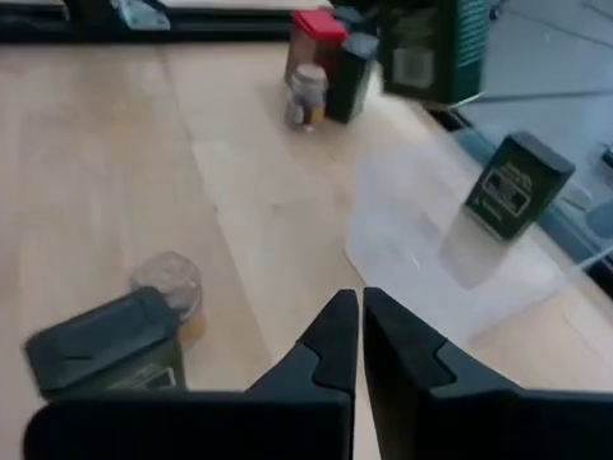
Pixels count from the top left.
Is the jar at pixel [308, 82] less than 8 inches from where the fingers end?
No.
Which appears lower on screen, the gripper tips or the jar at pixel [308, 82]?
The gripper tips.
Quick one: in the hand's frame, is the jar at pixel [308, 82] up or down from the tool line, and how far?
Up 2.0 inches.
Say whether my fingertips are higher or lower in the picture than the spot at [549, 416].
Higher.
